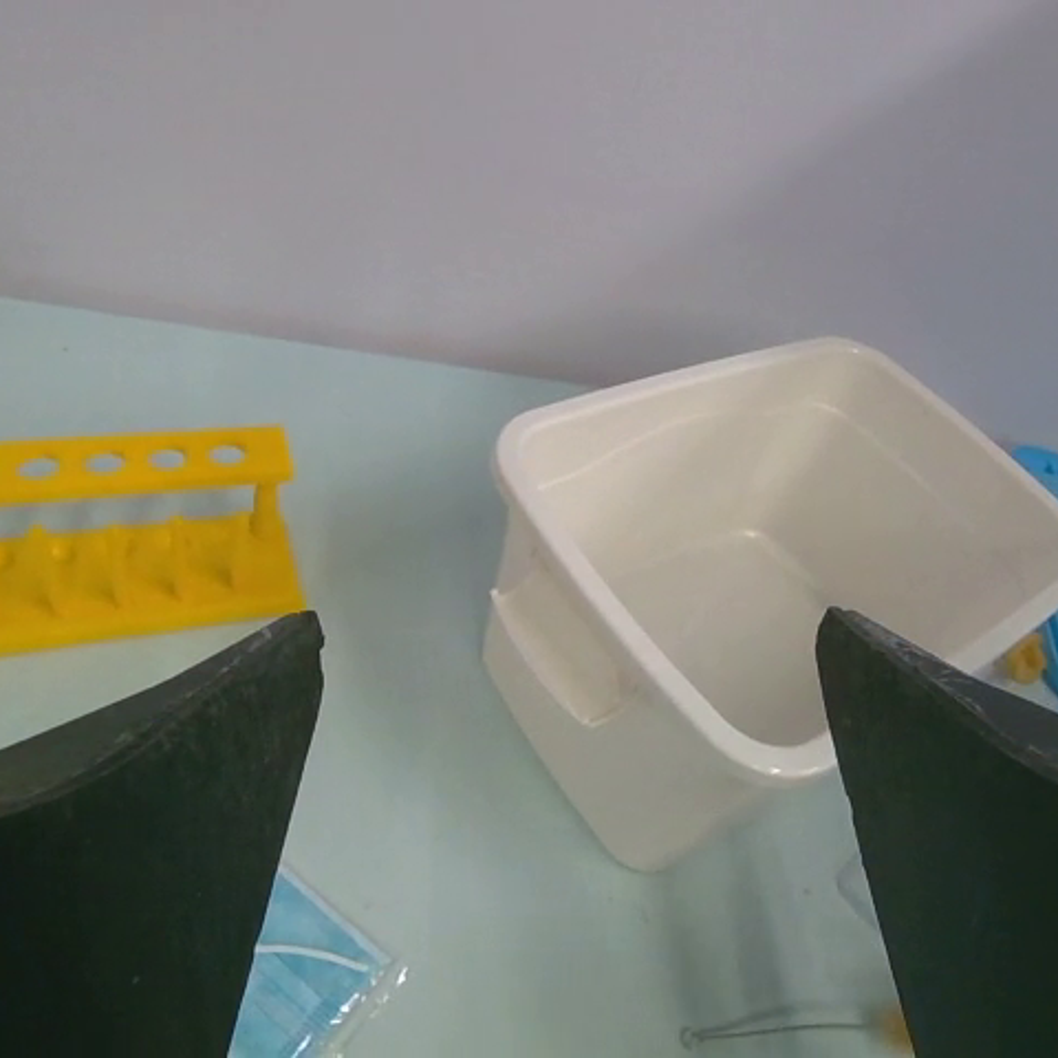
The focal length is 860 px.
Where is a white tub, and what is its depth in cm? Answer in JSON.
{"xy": [695, 508], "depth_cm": 63.7}
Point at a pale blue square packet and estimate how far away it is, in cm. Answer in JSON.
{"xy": [318, 968], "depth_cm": 41.5}
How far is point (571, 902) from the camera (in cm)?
46.9
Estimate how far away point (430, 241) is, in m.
0.67
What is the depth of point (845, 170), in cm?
66.6
